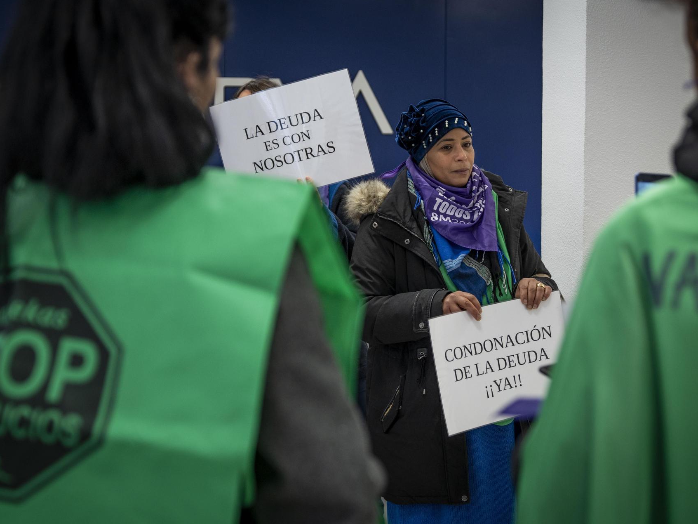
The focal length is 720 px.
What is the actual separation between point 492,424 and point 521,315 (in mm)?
408

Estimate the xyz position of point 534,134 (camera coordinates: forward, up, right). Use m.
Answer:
(4.65, 0.82, 1.20)

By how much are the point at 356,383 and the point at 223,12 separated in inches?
82.3

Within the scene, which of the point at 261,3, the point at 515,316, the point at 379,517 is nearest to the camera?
the point at 379,517

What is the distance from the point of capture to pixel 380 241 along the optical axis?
9.05 feet

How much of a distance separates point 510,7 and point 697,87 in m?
3.92

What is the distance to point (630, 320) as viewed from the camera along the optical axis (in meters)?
0.95

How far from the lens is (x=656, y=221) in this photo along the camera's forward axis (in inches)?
37.6

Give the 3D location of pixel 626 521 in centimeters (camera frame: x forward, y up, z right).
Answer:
(95, -34, 37)

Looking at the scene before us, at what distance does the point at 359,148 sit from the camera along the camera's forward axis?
2.94 meters

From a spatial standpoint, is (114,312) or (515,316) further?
(515,316)

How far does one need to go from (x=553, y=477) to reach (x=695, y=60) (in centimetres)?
61

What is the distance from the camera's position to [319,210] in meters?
1.04

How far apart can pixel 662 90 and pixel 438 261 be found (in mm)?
2504

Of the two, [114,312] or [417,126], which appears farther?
[417,126]

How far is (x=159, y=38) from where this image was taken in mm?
925

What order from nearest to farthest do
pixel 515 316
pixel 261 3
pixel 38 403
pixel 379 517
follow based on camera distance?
1. pixel 38 403
2. pixel 379 517
3. pixel 515 316
4. pixel 261 3

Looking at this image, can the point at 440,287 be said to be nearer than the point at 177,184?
No

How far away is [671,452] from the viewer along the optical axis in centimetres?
94

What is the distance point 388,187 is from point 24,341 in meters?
2.27

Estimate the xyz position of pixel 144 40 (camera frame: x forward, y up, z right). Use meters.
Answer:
(0.93, 0.28, -0.26)

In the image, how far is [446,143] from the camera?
2935 mm

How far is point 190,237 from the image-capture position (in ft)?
3.08
